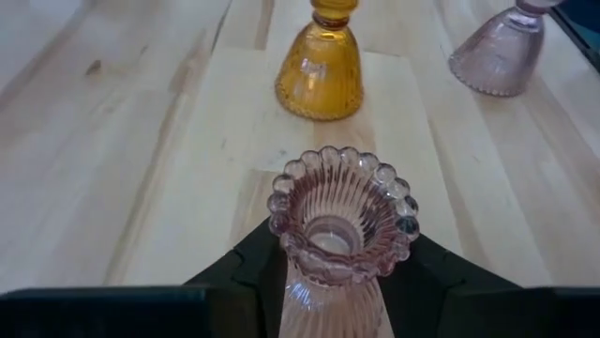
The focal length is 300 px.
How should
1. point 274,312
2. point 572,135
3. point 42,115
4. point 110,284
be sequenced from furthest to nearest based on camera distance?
point 572,135 → point 42,115 → point 110,284 → point 274,312

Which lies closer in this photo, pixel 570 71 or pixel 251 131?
pixel 251 131

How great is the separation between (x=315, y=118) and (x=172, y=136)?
9.9 centimetres

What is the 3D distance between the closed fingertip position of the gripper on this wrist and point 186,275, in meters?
0.087

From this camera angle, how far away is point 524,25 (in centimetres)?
22.9

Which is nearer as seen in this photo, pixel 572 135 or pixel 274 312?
pixel 274 312

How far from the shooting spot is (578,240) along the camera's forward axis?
18.4 cm

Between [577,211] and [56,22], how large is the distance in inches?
16.94

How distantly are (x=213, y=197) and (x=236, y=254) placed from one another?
113 millimetres

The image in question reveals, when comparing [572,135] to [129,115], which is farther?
[572,135]

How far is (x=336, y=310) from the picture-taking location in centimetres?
14.6

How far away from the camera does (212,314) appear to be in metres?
0.038

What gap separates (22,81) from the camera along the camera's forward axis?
21.8 cm

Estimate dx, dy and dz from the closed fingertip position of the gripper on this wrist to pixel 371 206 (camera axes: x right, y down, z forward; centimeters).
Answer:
(1.1, -0.8, -1.5)

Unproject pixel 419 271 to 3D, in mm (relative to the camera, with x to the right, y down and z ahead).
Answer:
(27, 23, 69)

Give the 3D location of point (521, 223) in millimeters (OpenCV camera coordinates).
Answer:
(136, 32, 187)

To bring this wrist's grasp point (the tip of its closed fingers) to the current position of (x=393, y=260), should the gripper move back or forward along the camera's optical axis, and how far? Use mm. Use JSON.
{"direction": "back", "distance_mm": 29}

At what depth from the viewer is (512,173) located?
0.689 ft

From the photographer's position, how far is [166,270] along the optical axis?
15.2 centimetres

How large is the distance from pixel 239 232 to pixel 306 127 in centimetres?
9.0

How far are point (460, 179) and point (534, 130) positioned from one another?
93mm

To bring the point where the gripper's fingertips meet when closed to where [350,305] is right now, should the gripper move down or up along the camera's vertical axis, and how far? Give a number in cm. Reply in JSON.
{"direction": "down", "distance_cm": 4.6}

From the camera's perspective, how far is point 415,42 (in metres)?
0.297

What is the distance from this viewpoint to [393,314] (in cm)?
8.4

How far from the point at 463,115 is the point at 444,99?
2.1cm

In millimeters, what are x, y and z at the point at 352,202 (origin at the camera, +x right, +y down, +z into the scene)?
(17, 10, 101)

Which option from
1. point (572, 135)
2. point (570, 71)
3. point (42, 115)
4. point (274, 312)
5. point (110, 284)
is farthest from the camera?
point (570, 71)
